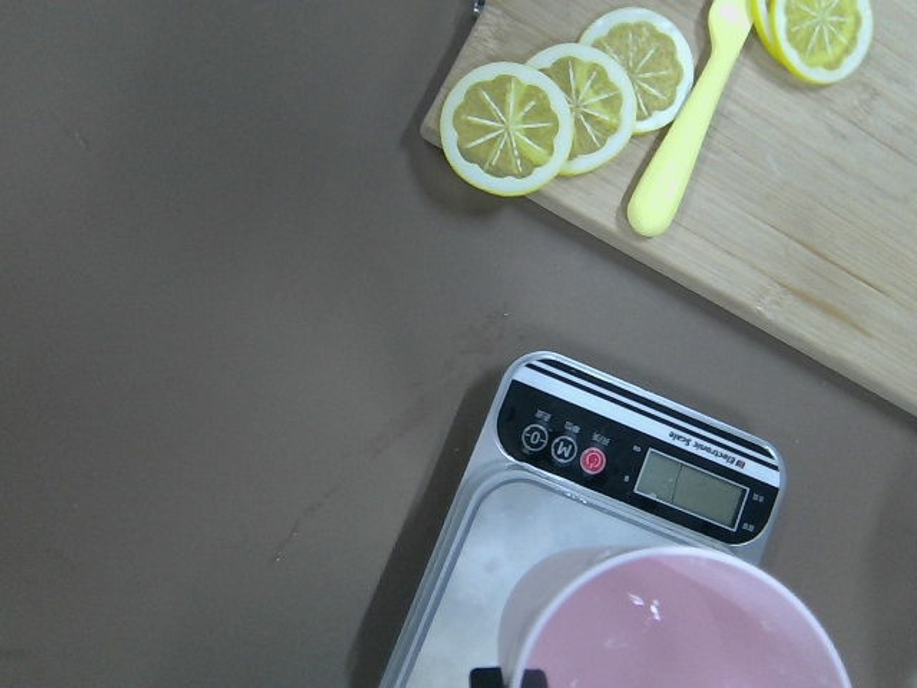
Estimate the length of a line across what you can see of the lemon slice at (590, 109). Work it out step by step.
Real size ≈ 5.4 cm
Opposite edges: (570, 43), (606, 161)
Apparent size = √((606 − 570)² + (161 − 43)²) = 123 px
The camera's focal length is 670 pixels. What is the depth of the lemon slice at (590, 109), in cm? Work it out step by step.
Distance = focal length × real size ÷ apparent size = 670 × 5.4 ÷ 123 = 29.4 cm
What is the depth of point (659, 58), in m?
0.311
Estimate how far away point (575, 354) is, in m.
0.317
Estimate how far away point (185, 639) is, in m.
0.286
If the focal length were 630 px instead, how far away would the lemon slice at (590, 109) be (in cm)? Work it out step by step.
Distance = focal length × real size ÷ apparent size = 630 × 5.4 ÷ 123 = 27.7 cm
